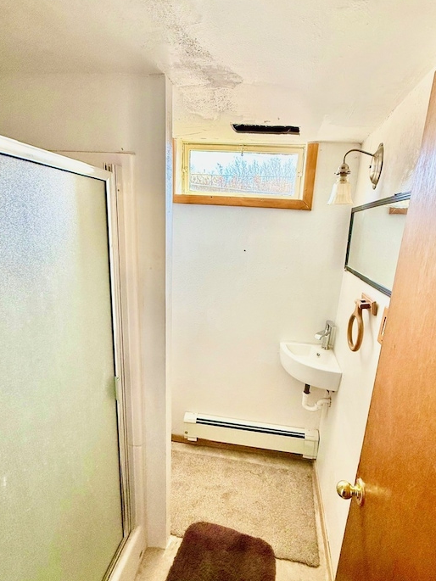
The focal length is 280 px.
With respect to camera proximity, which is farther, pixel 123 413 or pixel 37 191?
pixel 123 413

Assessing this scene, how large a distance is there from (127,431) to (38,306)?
0.79 metres

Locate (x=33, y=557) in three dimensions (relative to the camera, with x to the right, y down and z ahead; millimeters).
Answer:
(-517, 755, 811)

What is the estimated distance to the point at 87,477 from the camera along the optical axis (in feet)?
3.46

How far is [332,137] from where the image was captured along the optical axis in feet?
5.38

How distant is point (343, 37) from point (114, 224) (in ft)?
3.06

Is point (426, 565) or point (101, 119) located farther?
point (101, 119)

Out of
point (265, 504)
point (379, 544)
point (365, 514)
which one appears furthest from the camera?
point (265, 504)

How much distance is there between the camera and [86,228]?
0.98 meters

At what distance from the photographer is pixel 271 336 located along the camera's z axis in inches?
79.0

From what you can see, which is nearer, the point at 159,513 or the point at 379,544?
the point at 379,544

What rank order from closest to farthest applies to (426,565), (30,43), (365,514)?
1. (426,565)
2. (365,514)
3. (30,43)

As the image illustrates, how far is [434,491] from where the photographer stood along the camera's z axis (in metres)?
0.46

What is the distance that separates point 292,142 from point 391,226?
1.01 m

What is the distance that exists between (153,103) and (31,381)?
3.40 ft

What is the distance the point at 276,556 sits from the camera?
4.78 ft

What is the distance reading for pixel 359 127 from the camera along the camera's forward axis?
1.42m

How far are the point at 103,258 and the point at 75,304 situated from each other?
0.74ft

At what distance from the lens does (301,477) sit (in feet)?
6.42

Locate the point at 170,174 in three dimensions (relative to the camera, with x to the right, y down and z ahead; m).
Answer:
(-0.19, -0.48, 1.20)

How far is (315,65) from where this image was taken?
0.91 metres

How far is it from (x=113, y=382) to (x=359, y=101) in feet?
5.03

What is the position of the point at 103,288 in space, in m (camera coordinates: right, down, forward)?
(-0.43, 0.00, 1.10)
